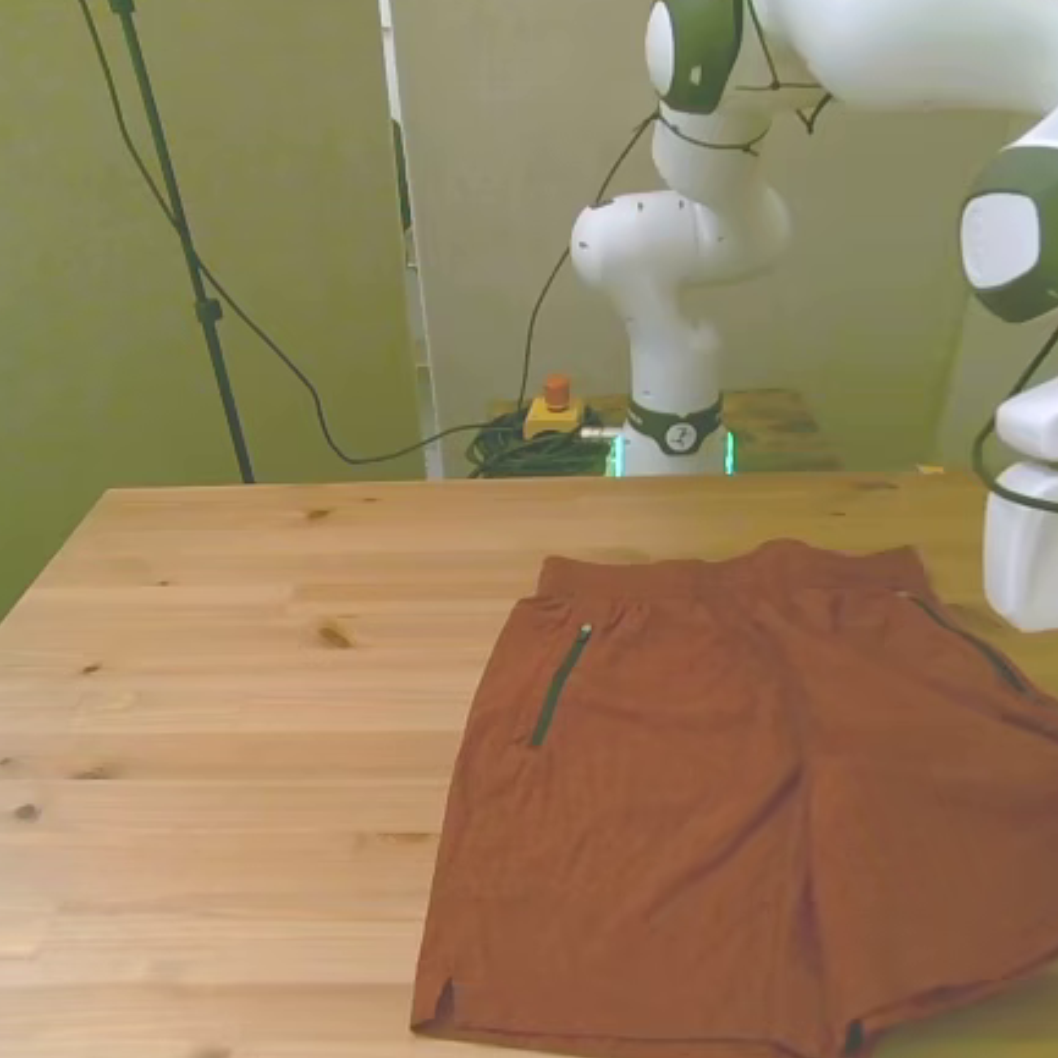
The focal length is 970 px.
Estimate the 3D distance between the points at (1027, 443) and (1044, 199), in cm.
11.0
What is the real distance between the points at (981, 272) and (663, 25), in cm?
38.3
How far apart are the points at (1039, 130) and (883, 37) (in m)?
0.167
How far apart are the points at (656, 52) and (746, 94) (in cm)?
7.8
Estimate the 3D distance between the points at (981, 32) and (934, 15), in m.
0.029
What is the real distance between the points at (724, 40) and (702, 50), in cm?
1.9
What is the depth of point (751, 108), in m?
0.779
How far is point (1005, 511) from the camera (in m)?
0.432
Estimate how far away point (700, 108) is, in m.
0.767
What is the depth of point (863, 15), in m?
0.576
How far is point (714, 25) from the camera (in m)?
0.711
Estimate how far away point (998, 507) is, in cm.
44.2
